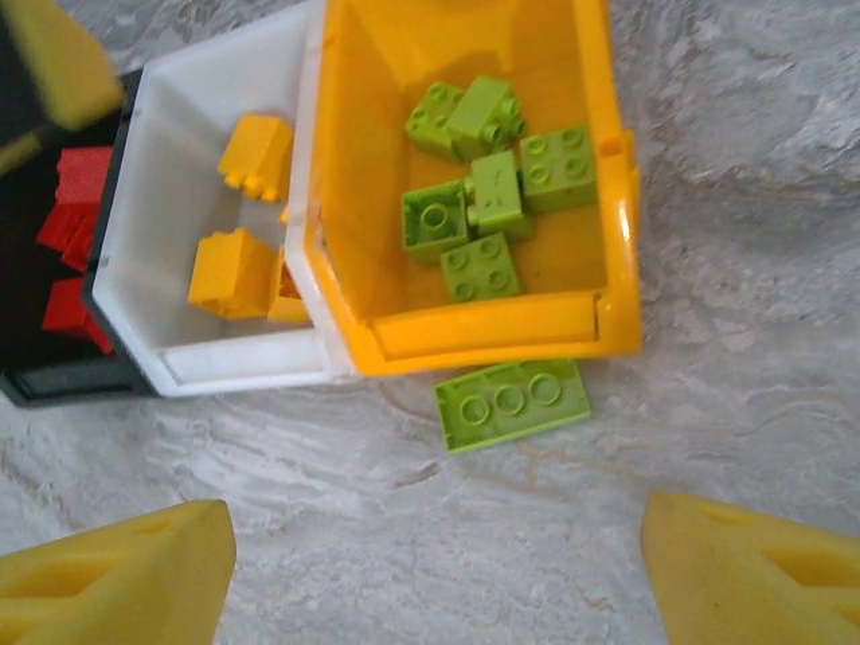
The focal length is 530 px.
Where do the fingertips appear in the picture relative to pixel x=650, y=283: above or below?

below

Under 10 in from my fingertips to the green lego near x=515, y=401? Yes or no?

yes

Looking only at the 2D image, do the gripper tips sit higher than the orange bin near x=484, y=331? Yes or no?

no

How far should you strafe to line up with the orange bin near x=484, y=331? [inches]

0.8 in to the right

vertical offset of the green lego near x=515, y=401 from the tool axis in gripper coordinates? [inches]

2.2 in down

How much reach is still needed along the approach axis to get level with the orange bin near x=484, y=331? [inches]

4.8 in

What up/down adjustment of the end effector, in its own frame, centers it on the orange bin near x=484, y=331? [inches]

0.8 in down

